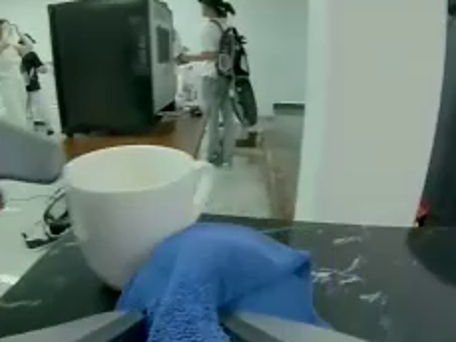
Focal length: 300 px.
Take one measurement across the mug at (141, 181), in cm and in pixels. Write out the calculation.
True size ≈ 8.6 cm
Edges: (78, 239), (177, 150)
Size in the image = √((177 - 78)² + (239 - 150)²) = 133 px
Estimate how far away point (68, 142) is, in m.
1.07
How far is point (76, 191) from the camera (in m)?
0.16
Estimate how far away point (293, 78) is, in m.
4.09
